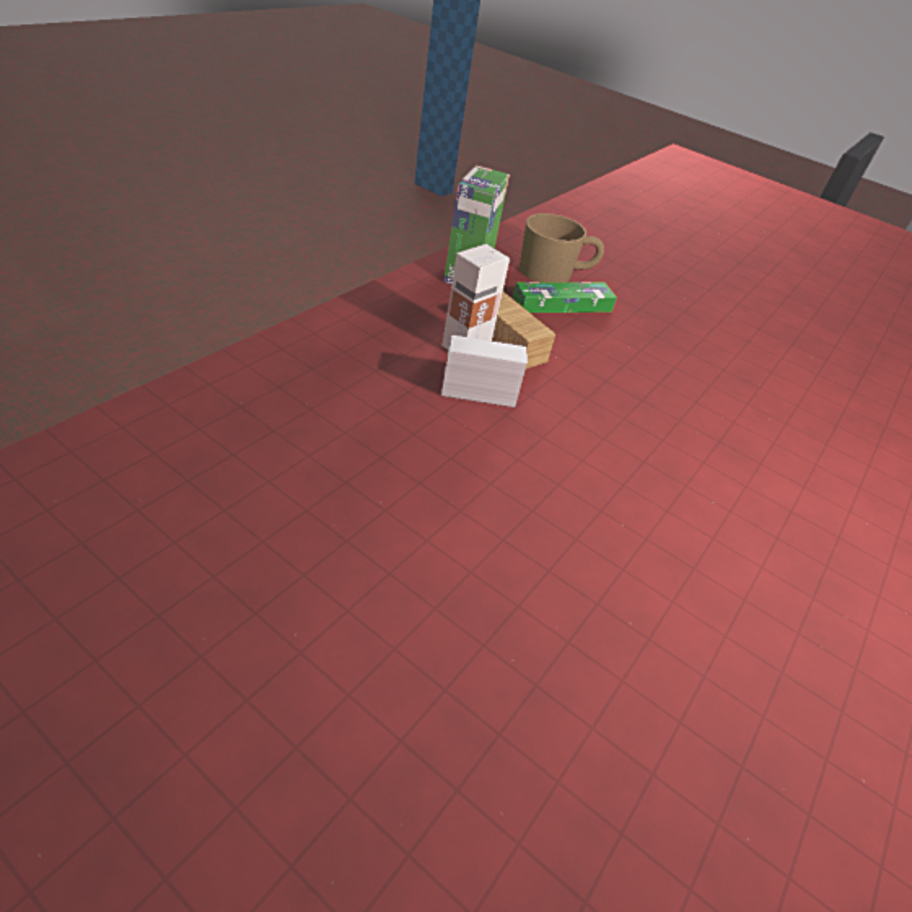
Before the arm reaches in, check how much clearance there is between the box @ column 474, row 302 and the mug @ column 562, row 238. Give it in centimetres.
16cm

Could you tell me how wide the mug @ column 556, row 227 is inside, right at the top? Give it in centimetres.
7cm

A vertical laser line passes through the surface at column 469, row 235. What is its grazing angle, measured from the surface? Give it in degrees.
0°

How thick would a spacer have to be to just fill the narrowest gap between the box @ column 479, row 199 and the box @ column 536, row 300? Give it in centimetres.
4cm

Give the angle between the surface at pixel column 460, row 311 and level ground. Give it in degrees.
90°

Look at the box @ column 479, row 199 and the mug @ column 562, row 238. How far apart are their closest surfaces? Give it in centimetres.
3cm

